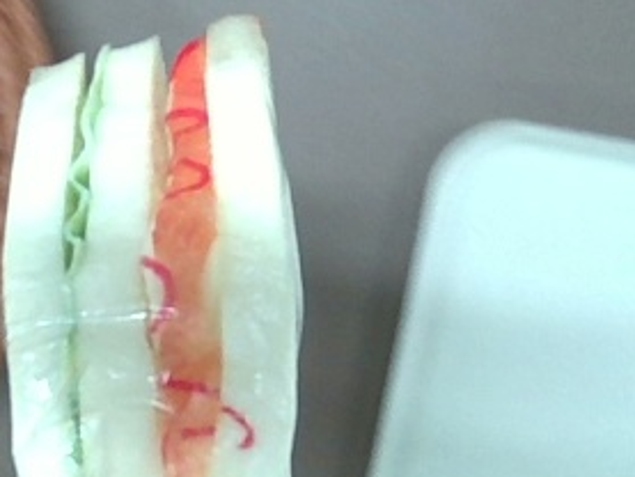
### Does the gap between the lens and the spot at x=422, y=180 exceed 30cm?
A. No B. Yes
B.

### Answer this for the image: the spot at x=457, y=136 closer to the camera than the sandwich at x=154, y=372?
A. Yes B. No
B.

### Identify whichever of the spot at x=370, y=131 and the spot at x=42, y=228 lies farther from the camera.
A. the spot at x=42, y=228 B. the spot at x=370, y=131
B.

### Find the depth of the spot at x=205, y=333.
A. 21.0cm B. 12.8cm C. 34.5cm
B.

### depth of the spot at x=88, y=352
A. 12.7cm B. 6.9cm
A.

### What depth would a depth sensor at the camera report for the spot at x=69, y=74?
A. 16.8cm B. 8.0cm
A.

